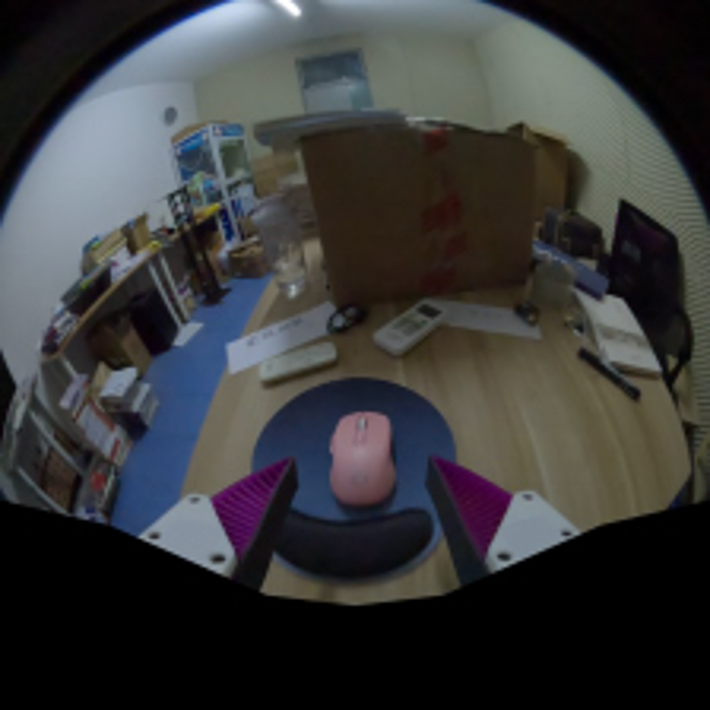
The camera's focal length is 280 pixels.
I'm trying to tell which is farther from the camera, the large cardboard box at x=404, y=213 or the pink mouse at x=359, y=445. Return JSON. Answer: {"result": "large cardboard box"}
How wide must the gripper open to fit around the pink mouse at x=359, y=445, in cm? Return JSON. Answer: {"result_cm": 5.4}
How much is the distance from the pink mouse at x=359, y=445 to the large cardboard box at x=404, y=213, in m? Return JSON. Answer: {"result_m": 0.343}
